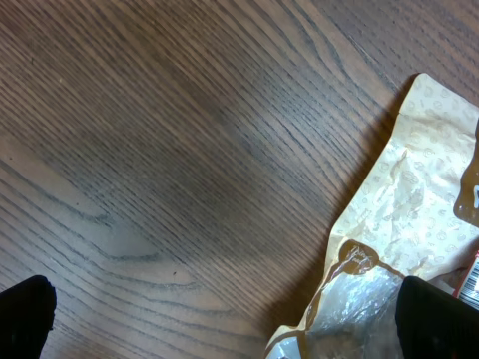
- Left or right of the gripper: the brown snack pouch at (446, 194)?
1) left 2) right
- 2
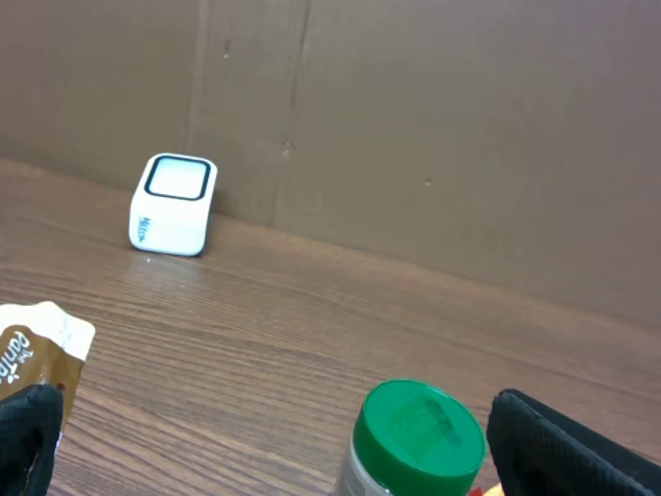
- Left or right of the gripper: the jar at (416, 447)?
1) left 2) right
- 2
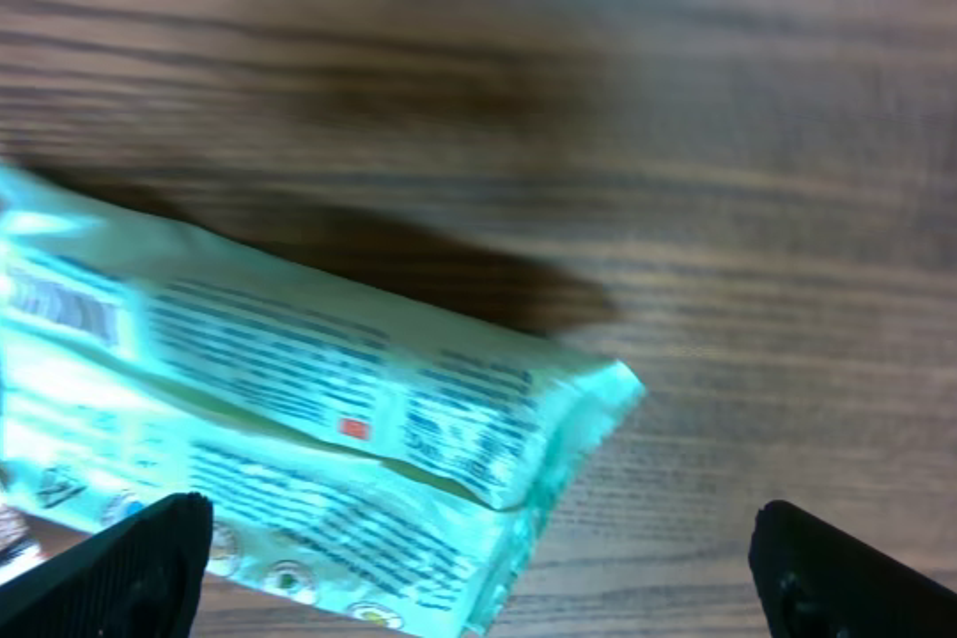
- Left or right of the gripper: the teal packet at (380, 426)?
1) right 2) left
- 2
